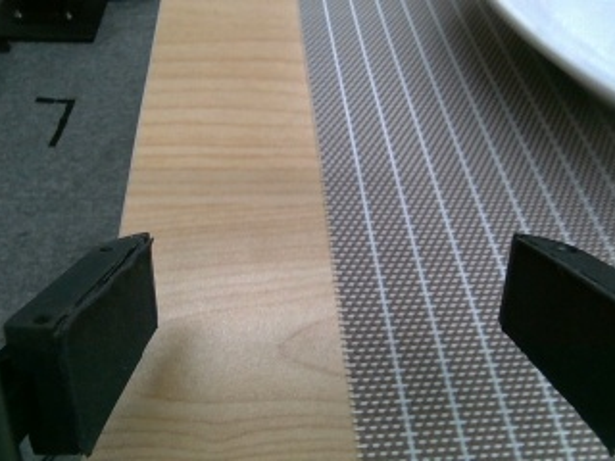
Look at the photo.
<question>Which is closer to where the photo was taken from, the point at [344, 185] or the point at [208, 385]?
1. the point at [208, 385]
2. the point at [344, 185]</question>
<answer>1</answer>
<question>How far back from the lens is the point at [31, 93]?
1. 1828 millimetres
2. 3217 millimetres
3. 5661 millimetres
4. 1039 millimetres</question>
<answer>4</answer>
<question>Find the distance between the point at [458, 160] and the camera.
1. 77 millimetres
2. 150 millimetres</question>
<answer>2</answer>
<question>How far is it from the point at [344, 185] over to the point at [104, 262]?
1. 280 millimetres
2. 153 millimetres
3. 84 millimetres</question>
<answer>3</answer>
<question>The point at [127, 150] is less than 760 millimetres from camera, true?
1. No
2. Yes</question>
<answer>1</answer>
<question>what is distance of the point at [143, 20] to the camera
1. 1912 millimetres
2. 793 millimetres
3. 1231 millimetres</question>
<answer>3</answer>
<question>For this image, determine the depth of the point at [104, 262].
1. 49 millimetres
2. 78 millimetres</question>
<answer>2</answer>
